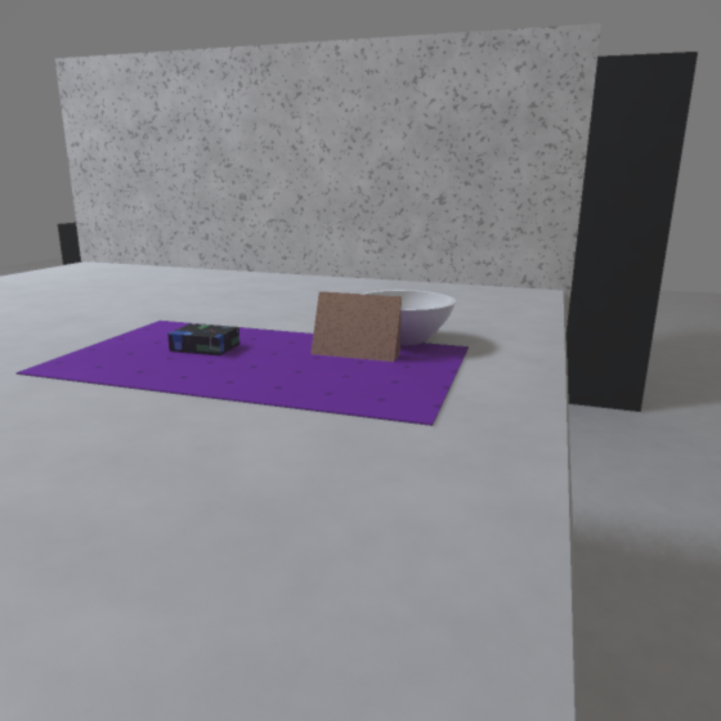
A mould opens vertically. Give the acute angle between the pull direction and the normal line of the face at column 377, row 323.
66 degrees
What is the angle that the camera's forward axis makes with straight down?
73 degrees
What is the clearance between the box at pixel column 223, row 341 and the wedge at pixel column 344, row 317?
86 millimetres
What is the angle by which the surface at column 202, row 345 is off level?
90 degrees
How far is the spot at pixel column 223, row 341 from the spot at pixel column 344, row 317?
127 millimetres
